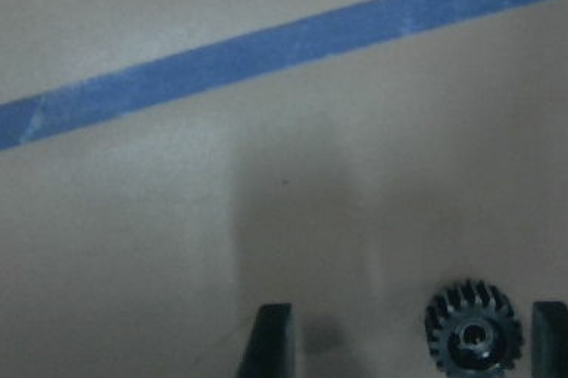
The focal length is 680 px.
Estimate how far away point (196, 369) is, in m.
0.164
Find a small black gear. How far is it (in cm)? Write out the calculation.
Position in the image: (474, 327)
Opposite edges: (430, 354), (514, 312)
Apparent size = √((514 - 430)² + (354 - 312)²) = 94 px
Physical size ≈ 2.2 cm
Depth = focal length · physical size / apparent size = 680 · 2.2 / 94 = 15.9 cm
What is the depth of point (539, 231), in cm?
16.0
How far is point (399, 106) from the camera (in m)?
0.156
